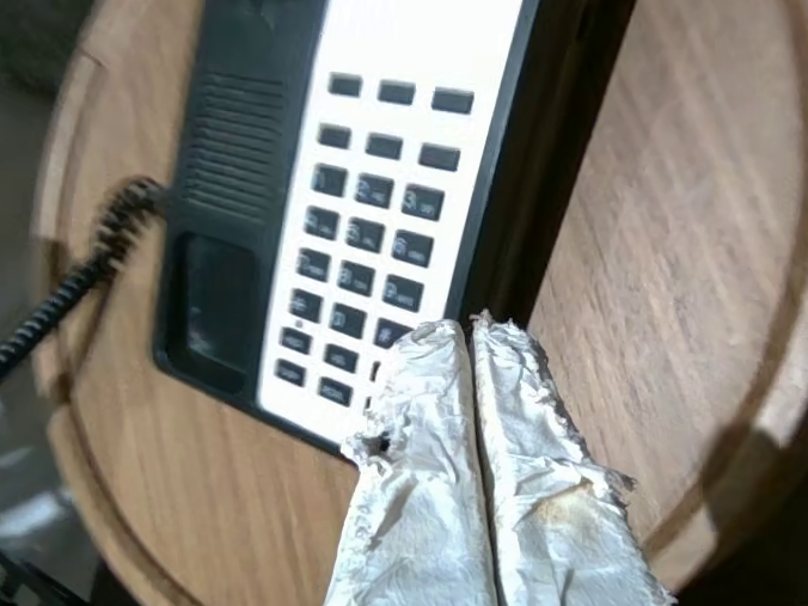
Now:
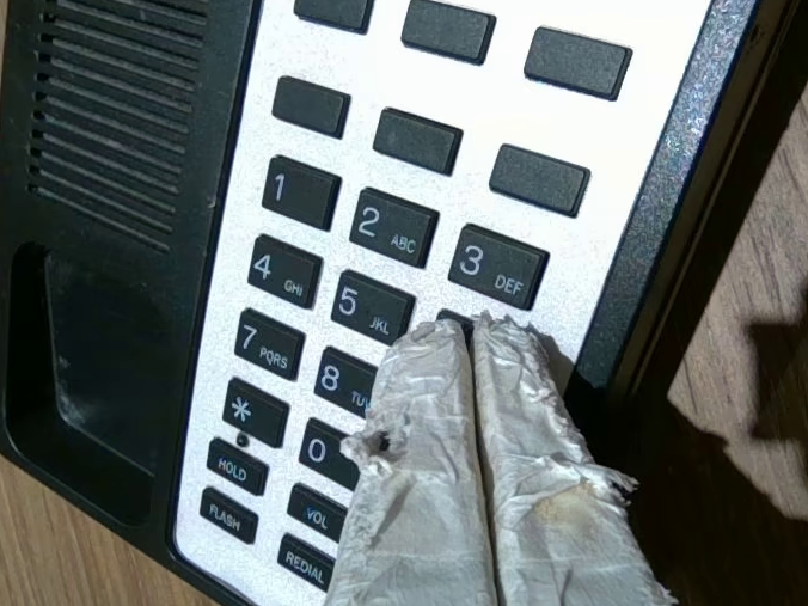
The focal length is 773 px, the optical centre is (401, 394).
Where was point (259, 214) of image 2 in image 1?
[309, 194]
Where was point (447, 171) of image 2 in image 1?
[398, 158]
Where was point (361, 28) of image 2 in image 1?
[357, 95]
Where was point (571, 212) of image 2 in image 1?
[454, 168]
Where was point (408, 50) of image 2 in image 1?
[379, 102]
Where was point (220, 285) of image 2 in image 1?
[288, 236]
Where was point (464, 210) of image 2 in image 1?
[406, 177]
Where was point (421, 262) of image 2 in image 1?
[387, 205]
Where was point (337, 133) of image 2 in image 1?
[346, 147]
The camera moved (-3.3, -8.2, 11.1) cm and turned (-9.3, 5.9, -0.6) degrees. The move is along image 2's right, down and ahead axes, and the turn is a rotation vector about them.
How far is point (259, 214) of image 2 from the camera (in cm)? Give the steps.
Same point in image 1: (309, 194)
Lens distortion: small
Without the rotation = (309, 194) rotated by (9.3, -5.9, 0.6) degrees = (222, 46)
Disparity in y = 46 - 214 = -168 px
Pixels from centre = 46 - 394 = -348 px
Depth = (focal length * move down - pixels from centre * move ahead) / disparity = (773 * (-8.2) - (-348) * 11.1) / (-168) = (-6338.6 - (-3862.8)) / (-168) = -2475.8 / (-168) = 14.7 cm
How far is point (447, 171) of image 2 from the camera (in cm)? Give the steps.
Same point in image 1: (398, 158)
Lens distortion: small
Without the rotation = (398, 158) rotated by (9.3, -5.9, 0.6) degrees = (318, 10)
Disparity in y = 10 - 171 = -161 px
Pixels from centre = 10 - 394 = -384 px
Depth = (focal length * move down - pixels from centre * move ahead) / disparity = (773 * (-8.2) - (-384) * 11.1) / (-161) = (-6338.6 - (-4262.4)) / (-161) = -2076.2 / (-161) = 12.9 cm
